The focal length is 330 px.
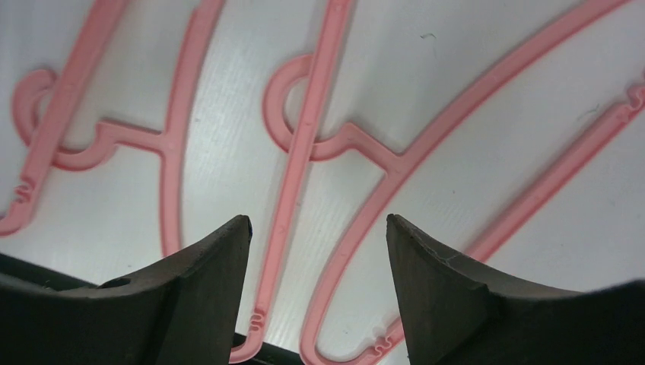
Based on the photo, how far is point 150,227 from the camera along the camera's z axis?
0.285m

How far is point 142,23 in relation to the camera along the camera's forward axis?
232mm

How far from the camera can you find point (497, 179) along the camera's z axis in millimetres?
264

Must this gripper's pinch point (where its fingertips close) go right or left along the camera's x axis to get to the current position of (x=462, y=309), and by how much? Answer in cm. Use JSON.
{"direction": "right", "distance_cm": 3.2}

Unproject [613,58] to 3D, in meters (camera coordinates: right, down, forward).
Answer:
(0.208, -0.089, 0.232)

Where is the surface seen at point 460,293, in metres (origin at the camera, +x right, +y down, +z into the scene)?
(0.030, 0.024, 0.071)

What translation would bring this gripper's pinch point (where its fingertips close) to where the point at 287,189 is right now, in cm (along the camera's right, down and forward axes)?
(-2.5, -1.2, 12.1)

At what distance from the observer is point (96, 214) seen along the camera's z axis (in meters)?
0.282

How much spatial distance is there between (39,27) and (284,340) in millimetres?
326

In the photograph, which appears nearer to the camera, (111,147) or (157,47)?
(157,47)

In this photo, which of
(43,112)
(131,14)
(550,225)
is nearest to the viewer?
(131,14)

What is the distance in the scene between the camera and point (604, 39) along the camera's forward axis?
229 mm

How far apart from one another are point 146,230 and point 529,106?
0.327 meters

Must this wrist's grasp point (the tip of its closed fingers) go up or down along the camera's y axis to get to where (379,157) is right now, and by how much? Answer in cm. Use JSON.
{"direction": "up", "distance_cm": 3.8}

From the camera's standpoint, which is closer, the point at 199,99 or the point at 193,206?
the point at 199,99

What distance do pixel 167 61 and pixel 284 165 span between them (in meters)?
0.115

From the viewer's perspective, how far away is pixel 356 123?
252mm

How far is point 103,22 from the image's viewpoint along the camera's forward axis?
232 mm

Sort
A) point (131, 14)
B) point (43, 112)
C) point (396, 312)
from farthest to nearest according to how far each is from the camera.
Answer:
1. point (396, 312)
2. point (43, 112)
3. point (131, 14)

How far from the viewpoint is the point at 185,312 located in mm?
79

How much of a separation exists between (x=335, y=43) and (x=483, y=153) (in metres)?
0.142

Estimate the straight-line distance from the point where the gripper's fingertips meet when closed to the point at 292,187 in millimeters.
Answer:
123

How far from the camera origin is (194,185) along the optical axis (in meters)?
0.271

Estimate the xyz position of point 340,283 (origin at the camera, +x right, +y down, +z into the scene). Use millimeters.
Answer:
(18, 91, 300)

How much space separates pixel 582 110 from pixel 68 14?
1.249ft

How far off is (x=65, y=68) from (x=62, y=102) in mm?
26

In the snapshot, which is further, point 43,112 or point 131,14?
point 43,112
